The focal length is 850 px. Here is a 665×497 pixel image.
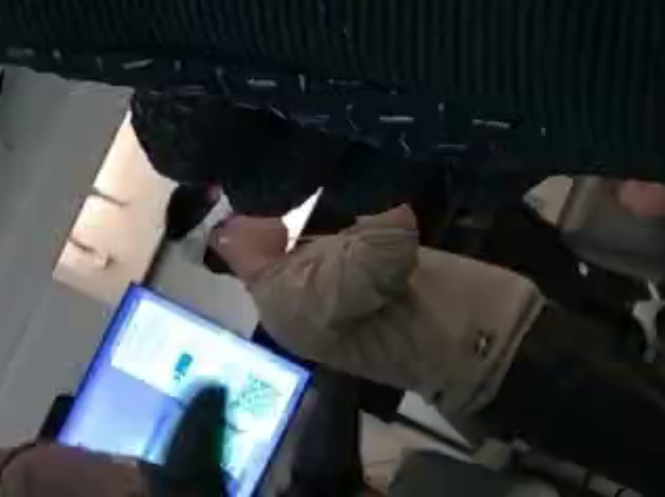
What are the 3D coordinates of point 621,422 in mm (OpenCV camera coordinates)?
(464, 282, 1384)

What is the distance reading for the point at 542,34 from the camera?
0.063 metres

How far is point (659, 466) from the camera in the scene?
1.389 metres

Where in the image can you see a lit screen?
(187, 384)

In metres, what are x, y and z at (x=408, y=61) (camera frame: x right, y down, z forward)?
(0.006, -0.015, 0.067)

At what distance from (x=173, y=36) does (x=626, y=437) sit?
1436 millimetres

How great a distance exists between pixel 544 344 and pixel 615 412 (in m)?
0.157

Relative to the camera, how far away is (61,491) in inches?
30.77

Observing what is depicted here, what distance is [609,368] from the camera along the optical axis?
1407 mm

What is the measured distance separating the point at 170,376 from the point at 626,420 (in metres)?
0.734

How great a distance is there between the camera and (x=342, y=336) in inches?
53.90

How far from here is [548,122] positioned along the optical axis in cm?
6.6

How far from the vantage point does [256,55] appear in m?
0.072

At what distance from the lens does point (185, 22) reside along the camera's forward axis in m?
0.073
